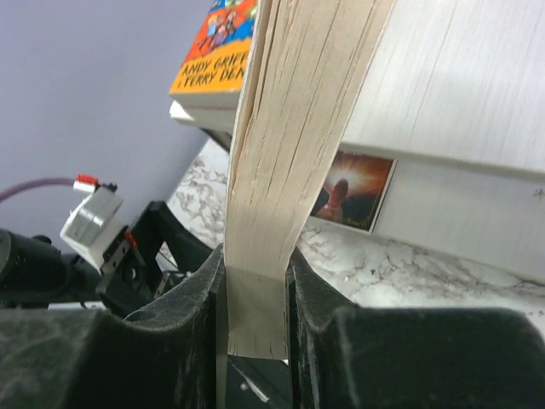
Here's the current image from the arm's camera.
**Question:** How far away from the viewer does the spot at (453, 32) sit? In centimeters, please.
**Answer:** 24.5

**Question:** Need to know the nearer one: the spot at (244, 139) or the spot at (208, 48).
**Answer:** spot at (244, 139)

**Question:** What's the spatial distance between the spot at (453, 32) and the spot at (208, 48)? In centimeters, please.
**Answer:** 20.0

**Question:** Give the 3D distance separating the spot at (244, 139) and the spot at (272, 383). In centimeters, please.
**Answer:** 55.8

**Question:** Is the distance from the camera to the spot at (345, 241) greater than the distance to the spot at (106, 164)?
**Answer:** nope

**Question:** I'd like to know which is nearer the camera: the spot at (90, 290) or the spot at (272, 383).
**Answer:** spot at (90, 290)

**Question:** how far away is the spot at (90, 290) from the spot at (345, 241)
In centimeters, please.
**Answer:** 40.3

